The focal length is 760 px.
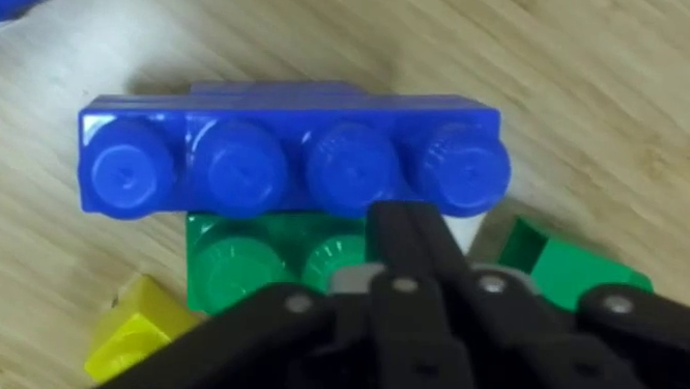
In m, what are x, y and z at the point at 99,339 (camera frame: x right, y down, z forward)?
(-0.093, 0.055, 0.283)

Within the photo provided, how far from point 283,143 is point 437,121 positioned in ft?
0.150

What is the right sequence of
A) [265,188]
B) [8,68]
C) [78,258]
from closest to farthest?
1. [265,188]
2. [8,68]
3. [78,258]

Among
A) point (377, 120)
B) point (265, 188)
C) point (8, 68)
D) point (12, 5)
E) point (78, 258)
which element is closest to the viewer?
point (265, 188)

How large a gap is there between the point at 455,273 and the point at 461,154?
0.082 meters

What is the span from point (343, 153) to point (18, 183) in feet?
0.490

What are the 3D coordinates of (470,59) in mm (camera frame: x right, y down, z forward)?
(50, -54, 307)

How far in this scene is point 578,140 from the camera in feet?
1.060

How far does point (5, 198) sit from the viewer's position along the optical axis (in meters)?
0.288

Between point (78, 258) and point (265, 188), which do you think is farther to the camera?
point (78, 258)

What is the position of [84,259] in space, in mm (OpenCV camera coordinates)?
(-105, 26, 299)

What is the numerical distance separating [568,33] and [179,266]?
0.597 feet

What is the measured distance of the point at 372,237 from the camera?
0.523 ft

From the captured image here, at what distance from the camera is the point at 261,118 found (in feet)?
0.720

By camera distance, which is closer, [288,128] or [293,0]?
[288,128]

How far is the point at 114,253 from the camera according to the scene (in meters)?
0.301

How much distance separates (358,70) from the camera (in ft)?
0.985

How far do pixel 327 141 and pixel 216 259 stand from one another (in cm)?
4.5

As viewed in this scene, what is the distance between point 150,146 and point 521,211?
0.594ft

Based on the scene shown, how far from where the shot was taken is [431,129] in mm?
222

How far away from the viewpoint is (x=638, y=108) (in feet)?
1.060

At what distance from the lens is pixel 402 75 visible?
30.4 cm

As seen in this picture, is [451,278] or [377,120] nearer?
[451,278]
